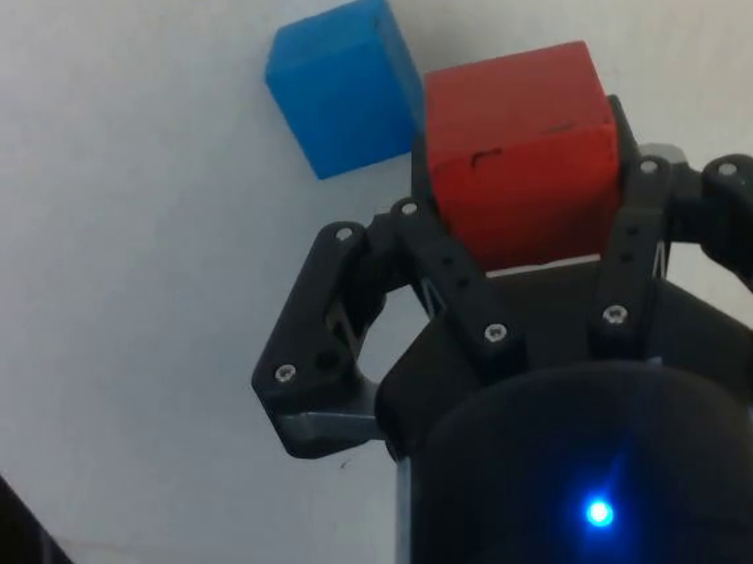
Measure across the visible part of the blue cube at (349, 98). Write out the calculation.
Actual span ≈ 6.7 cm
Opposite edges: (318, 14), (373, 163)
Span in pixels = √((373 − 318)² + (163 − 14)²) = 159 px
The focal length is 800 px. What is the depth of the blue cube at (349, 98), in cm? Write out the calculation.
Depth = focal length × actual span / span in pixels = 800 × 6.7 / 159 = 33.7 cm
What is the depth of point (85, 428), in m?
0.51
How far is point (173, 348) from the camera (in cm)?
46.3
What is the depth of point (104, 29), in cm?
34.7
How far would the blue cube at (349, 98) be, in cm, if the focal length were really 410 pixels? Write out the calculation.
Depth = focal length × actual span / span in pixels = 410 × 6.7 / 159 = 17.3 cm
